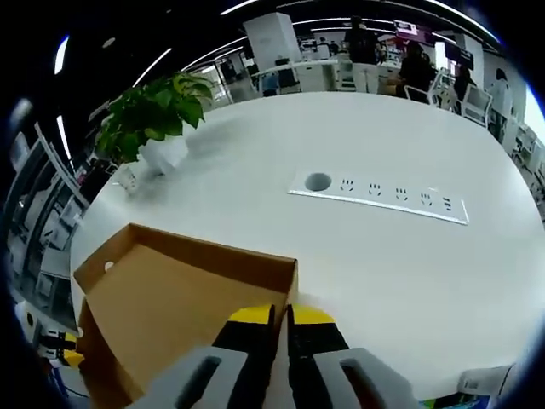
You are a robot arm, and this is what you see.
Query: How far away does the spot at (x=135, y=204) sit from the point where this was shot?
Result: I'd estimate 41.2 cm.
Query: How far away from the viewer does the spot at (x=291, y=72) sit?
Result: Depth: 283.4 cm.
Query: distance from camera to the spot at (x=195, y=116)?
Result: Around 39.6 cm.
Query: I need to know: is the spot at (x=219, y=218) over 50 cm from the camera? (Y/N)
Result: N
